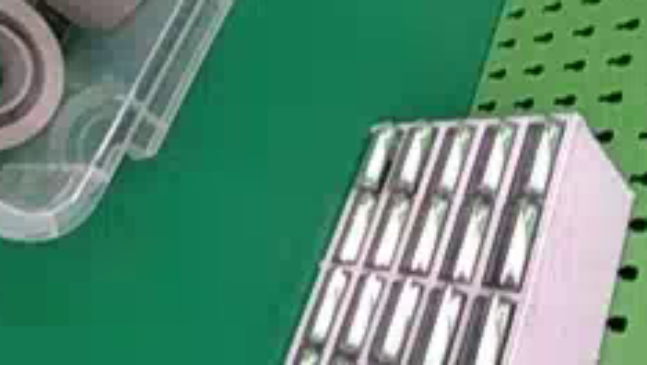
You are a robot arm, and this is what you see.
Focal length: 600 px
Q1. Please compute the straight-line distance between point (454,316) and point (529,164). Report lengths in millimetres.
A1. It comes to 143 mm.

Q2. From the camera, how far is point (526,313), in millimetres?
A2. Maybe 454 mm.

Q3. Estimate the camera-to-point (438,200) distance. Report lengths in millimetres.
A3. 547 mm or so.

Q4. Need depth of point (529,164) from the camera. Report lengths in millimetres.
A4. Estimated at 513 mm.

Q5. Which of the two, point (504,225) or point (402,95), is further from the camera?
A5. Point (402,95), I'd say.

